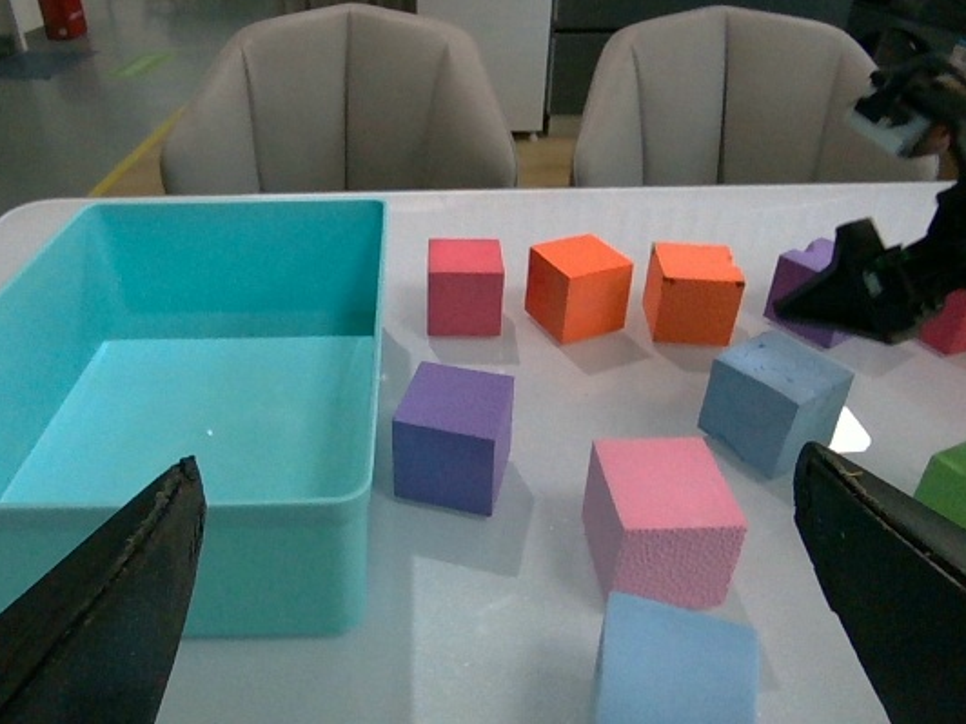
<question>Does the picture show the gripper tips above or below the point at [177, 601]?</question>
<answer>above</answer>
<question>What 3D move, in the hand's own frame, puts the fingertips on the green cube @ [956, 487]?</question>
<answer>26.6 cm right, 19.5 cm down and 18.9 cm forward</answer>
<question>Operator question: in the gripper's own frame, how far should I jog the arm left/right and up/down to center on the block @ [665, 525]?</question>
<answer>10.8 cm right and 18.7 cm down</answer>
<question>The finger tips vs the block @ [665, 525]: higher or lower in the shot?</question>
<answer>higher</answer>
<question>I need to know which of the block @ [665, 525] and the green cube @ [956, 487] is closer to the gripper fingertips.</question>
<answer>block</answer>
